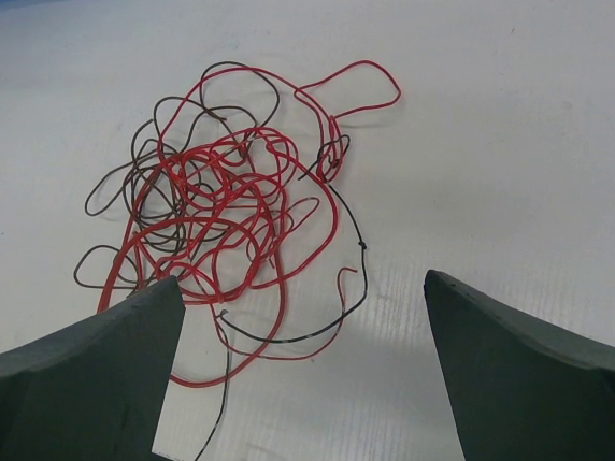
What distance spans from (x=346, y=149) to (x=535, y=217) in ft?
0.396

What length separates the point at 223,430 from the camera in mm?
263

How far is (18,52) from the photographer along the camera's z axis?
1.339 ft

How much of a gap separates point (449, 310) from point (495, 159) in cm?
15.6

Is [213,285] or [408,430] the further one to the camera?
[213,285]

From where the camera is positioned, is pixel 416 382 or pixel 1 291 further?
pixel 1 291

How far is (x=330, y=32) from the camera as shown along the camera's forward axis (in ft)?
0.997

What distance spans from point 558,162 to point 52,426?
261mm

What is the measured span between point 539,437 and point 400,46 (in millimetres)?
265

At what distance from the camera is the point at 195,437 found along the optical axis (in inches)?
10.54

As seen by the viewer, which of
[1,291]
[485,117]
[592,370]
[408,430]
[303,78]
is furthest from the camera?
[1,291]

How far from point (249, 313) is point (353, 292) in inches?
2.75

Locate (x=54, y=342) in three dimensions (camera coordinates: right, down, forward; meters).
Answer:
(-0.054, 0.024, 0.088)

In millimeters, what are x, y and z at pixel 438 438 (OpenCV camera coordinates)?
(71, 113, 226)

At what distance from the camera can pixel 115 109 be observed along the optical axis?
0.351m

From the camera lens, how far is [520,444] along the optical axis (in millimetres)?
84

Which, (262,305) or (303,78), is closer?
(262,305)

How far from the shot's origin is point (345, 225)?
10.55 inches

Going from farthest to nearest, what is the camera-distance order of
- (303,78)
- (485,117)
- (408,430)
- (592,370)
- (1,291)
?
1. (1,291)
2. (303,78)
3. (485,117)
4. (408,430)
5. (592,370)

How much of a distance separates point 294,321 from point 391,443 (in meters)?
0.089

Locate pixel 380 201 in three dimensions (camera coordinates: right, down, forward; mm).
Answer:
(46, -18, 265)

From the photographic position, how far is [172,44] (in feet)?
1.143

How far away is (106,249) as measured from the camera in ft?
1.055
